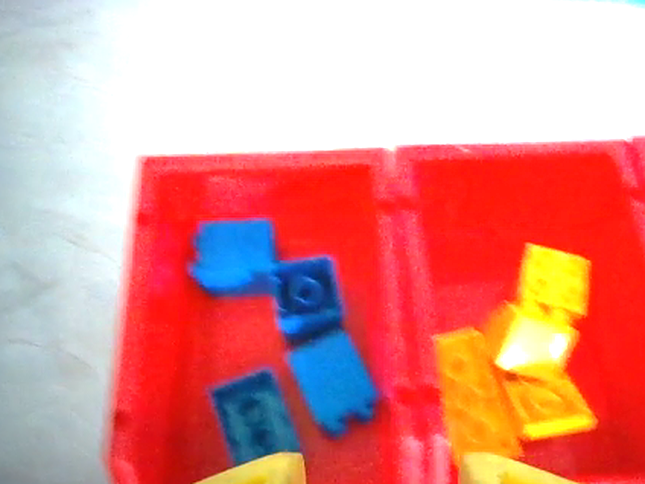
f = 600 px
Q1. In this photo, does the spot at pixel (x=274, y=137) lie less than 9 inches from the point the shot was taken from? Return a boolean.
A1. false

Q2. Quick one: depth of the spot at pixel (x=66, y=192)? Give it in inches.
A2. 15

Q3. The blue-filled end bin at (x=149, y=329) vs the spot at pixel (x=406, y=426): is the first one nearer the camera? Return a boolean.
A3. false

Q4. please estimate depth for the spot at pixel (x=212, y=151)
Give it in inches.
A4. 15

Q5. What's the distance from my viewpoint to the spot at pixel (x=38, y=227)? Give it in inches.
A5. 15

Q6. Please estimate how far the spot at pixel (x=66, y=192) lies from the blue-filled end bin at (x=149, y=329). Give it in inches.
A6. 6

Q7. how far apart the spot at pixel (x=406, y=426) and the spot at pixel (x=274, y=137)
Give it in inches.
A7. 9

